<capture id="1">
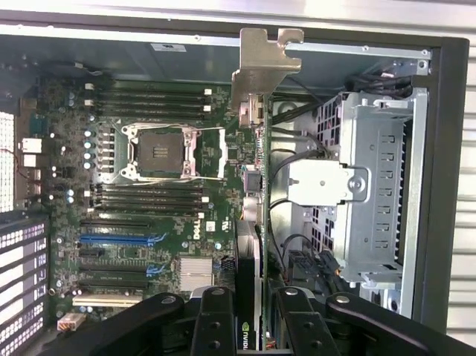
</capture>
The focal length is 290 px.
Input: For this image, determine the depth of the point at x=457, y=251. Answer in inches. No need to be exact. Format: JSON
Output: {"result_in": 15}
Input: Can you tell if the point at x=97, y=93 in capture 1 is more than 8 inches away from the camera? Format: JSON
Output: {"result": true}
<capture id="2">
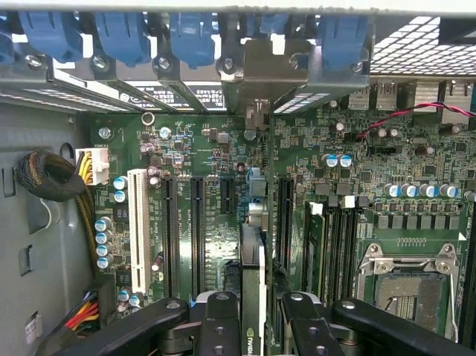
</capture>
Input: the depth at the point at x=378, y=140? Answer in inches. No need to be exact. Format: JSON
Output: {"result_in": 8}
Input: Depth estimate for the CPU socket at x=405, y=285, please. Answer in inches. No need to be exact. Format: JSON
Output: {"result_in": 9}
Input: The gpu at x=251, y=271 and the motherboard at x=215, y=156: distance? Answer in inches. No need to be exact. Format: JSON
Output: {"result_in": 4}
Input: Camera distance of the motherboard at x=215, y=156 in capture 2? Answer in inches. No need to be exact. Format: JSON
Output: {"result_in": 8}
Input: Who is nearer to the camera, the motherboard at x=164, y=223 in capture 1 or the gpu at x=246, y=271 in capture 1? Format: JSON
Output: {"result": "gpu"}
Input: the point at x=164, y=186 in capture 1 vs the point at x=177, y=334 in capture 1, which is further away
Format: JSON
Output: {"result": "point at x=164, y=186 in capture 1"}
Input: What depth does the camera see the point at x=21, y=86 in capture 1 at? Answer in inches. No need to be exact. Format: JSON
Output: {"result_in": 12}
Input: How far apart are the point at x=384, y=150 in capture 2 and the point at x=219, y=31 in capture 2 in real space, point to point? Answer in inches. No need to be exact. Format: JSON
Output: {"result_in": 6}
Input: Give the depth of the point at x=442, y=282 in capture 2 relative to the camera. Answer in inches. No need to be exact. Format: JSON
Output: {"result_in": 9}
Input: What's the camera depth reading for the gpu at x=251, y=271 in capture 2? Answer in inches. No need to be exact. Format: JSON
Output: {"result_in": 5}
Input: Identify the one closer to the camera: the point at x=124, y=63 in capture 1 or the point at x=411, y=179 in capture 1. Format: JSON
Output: {"result": "point at x=411, y=179 in capture 1"}
